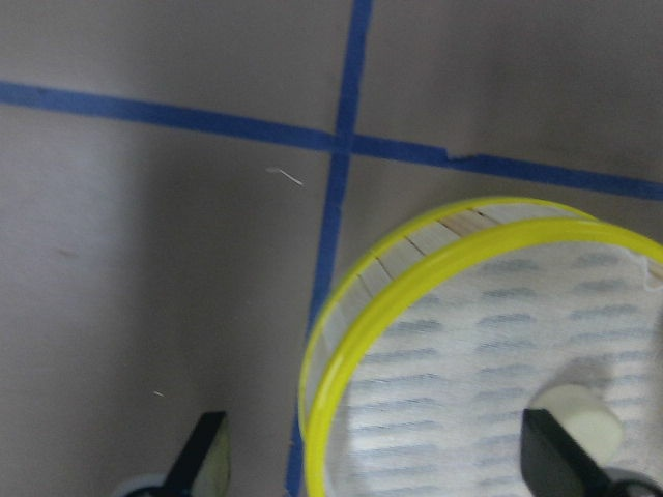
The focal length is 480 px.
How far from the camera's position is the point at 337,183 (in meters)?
0.251

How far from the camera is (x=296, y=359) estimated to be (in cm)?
27.3

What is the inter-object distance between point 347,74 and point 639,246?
0.163m

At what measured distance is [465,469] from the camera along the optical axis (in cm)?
25.3

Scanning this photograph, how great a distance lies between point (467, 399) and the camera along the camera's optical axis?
0.801 ft

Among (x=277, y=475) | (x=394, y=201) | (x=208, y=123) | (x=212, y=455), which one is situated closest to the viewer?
(x=212, y=455)

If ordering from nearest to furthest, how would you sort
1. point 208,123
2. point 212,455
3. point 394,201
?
point 212,455 < point 208,123 < point 394,201

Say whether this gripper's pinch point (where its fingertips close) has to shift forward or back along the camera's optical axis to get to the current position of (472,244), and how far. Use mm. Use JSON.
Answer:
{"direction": "forward", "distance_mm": 50}

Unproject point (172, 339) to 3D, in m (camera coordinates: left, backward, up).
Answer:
(0.089, -0.262, -0.050)

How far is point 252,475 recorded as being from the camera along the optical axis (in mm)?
288

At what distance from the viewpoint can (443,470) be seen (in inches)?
9.94

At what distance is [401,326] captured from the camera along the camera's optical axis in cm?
24.0

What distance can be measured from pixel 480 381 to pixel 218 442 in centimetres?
15.3

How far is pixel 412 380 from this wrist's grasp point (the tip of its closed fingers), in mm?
87

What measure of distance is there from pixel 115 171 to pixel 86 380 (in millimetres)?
117

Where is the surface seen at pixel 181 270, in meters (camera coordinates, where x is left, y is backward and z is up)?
(0.081, -0.253, -0.012)

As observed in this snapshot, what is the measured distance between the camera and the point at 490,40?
242mm

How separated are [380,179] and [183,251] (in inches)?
4.33

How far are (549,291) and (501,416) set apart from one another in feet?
0.227

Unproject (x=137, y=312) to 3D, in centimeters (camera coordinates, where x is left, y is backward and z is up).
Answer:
(10.6, -25.6, -3.4)

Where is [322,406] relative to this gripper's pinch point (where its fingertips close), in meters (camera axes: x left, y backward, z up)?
(0.018, -0.055, -0.013)

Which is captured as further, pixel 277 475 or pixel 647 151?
pixel 277 475

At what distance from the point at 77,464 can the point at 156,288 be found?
0.118 meters

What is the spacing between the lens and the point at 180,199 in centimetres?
24.4

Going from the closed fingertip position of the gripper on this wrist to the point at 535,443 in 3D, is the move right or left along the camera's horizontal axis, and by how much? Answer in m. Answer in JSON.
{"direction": "right", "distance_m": 0.045}

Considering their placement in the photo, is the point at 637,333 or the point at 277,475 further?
the point at 277,475
